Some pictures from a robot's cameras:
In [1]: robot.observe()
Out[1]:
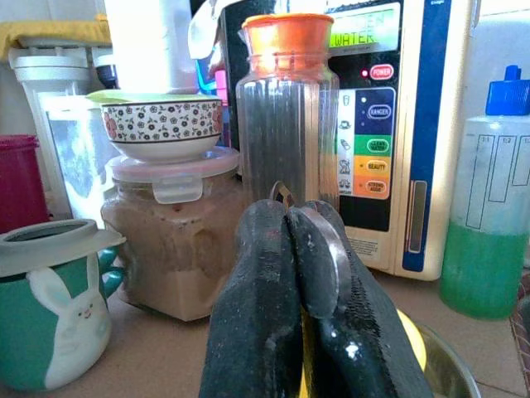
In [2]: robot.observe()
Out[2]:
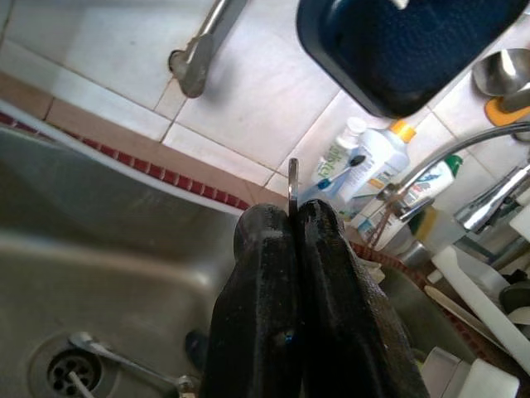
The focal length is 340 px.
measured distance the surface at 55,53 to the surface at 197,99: 16 cm.
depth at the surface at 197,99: 43 cm.
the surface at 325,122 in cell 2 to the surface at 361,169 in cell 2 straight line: 10 cm.
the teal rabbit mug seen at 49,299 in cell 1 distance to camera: 21 cm.
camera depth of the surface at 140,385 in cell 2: 36 cm.
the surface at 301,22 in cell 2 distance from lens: 41 cm.
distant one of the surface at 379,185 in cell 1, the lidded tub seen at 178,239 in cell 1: The surface at 379,185 in cell 1.
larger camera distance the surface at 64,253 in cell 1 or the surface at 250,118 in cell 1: The surface at 250,118 in cell 1.
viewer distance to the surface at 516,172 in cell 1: 25 cm.
